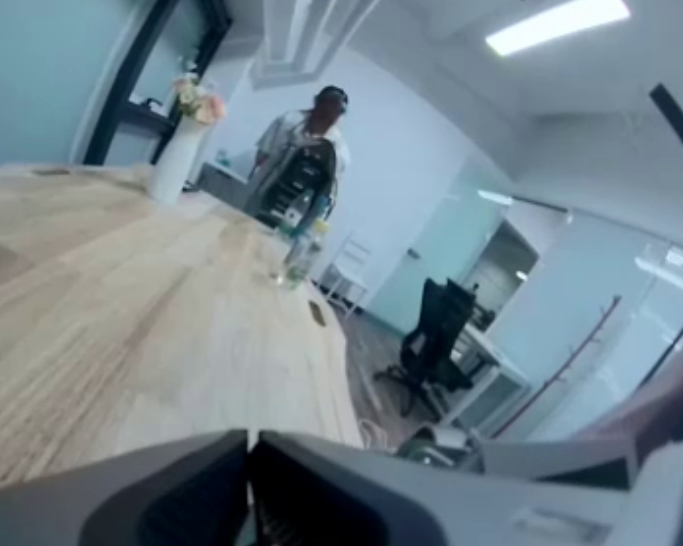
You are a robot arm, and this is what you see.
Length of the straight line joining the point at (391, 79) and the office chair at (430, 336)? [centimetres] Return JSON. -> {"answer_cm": 281}
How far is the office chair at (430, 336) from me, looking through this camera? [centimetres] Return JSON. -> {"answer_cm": 228}
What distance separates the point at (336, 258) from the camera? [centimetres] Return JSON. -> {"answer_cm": 365}
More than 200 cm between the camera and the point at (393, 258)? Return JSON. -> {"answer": true}
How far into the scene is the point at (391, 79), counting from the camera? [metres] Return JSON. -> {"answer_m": 3.19}
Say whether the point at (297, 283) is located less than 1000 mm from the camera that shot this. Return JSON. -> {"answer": true}
